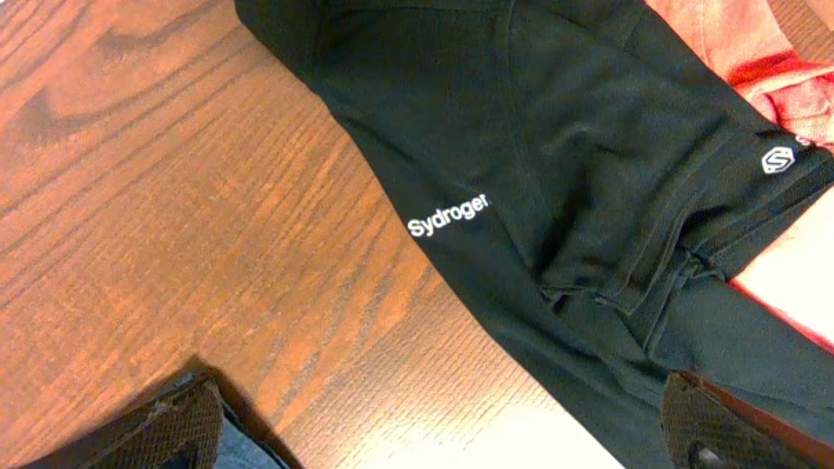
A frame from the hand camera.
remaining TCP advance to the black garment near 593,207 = 0.204 metres
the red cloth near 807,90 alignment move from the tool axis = right by 0.240 metres, then up by 0.044 metres
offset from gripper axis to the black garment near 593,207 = right by 0.100 metres, then down by 0.027 metres
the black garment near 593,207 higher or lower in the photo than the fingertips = higher
